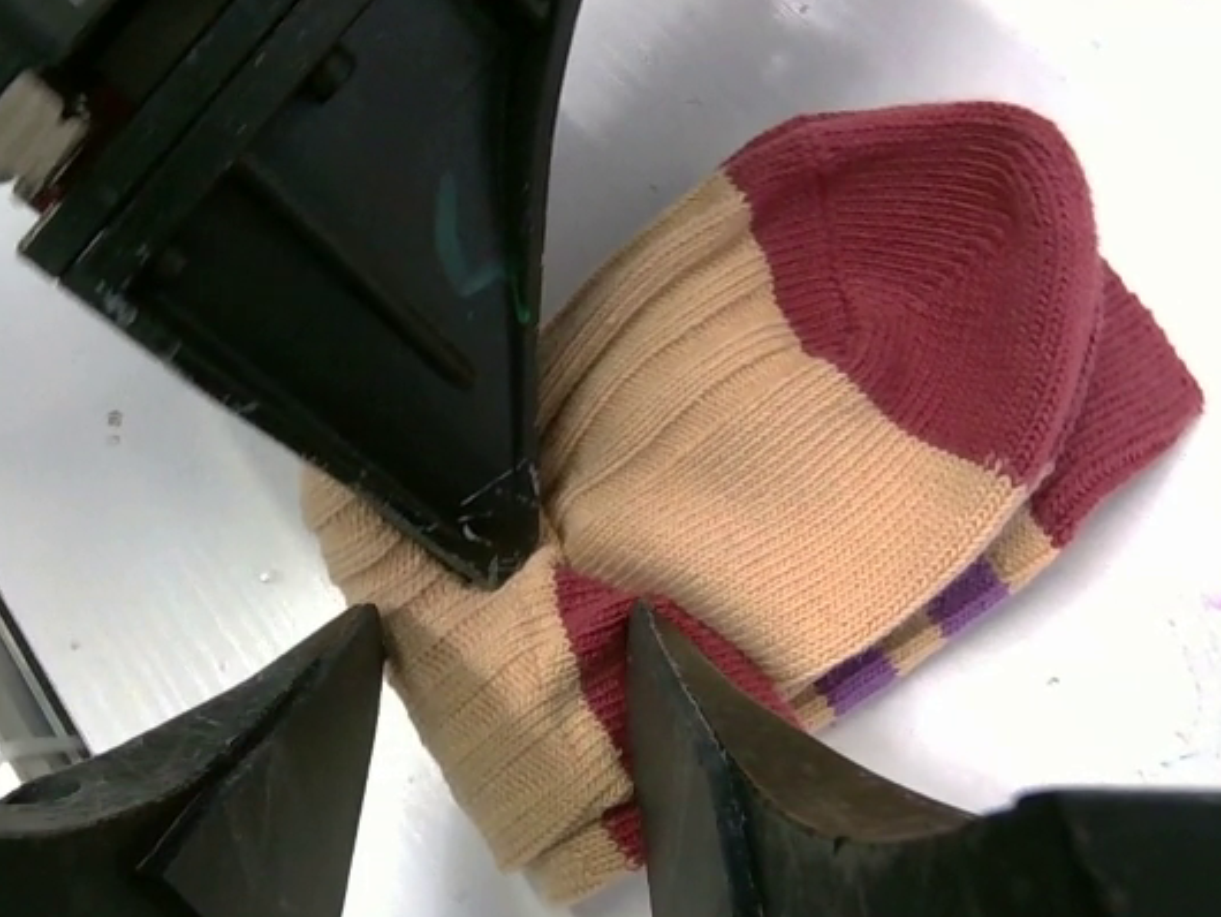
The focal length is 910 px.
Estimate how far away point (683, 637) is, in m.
0.133
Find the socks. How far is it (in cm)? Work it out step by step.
Pixel: (814, 411)
Edge pixels: (412, 717), (1093, 211)
Apparent span = sqrt((1093 - 412)^2 + (717 - 211)^2) = 848 px
Physical span ≈ 12.8 cm
Depth = focal length * physical span / apparent span = 910 * 12.8 / 848 = 13.7 cm
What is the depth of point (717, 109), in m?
0.179
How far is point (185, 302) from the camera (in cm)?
10.6
